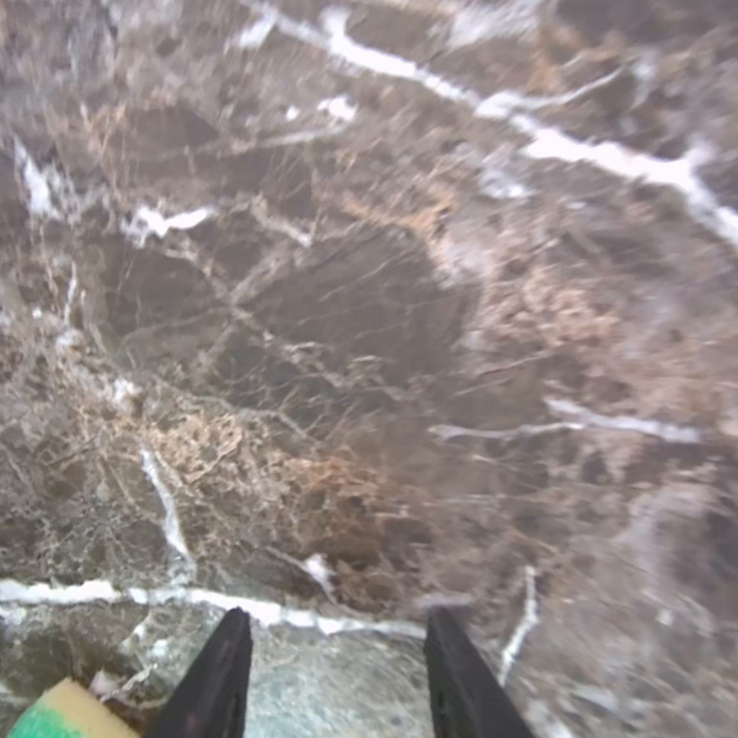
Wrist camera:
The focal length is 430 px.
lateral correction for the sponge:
left by 73 mm
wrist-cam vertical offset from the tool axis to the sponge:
down by 43 mm
